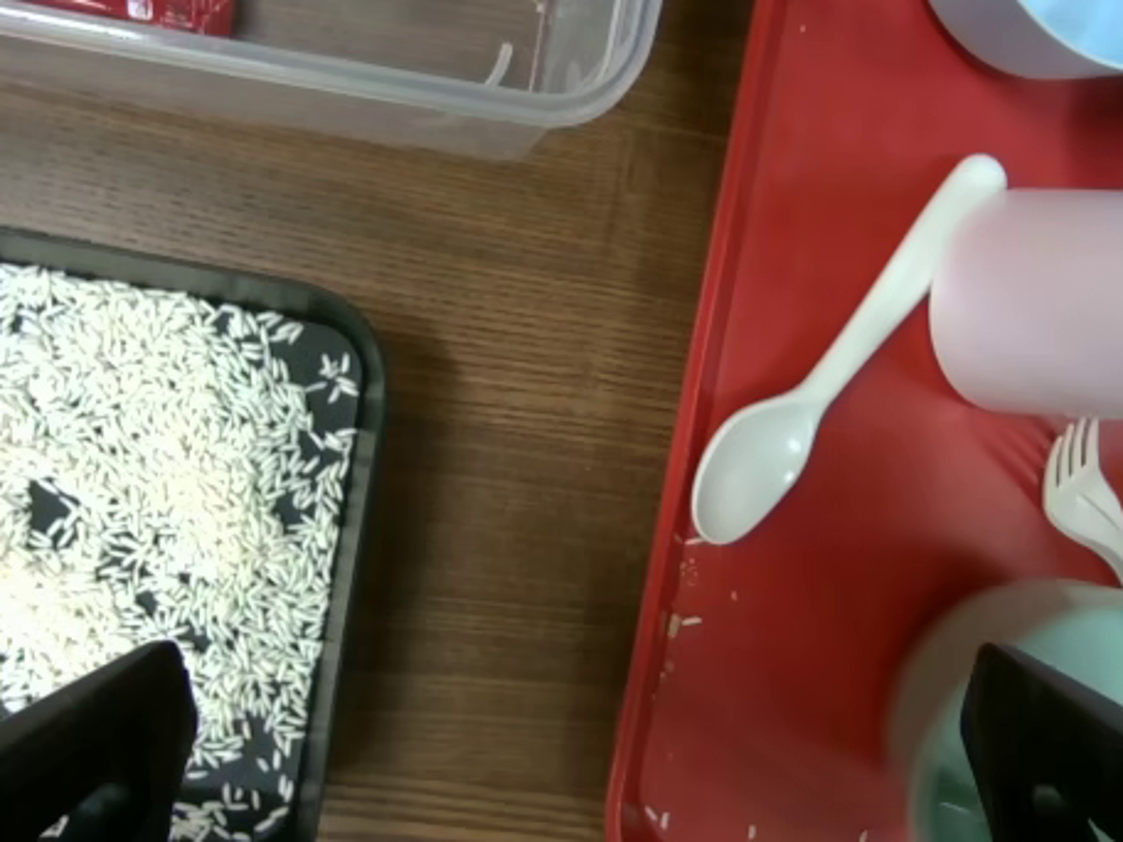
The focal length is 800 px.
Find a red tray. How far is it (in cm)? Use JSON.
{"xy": [909, 525], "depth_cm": 28.3}
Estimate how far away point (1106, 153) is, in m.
0.285
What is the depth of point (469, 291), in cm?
25.0
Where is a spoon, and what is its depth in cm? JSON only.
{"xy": [757, 451], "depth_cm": 26.3}
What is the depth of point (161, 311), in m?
0.230
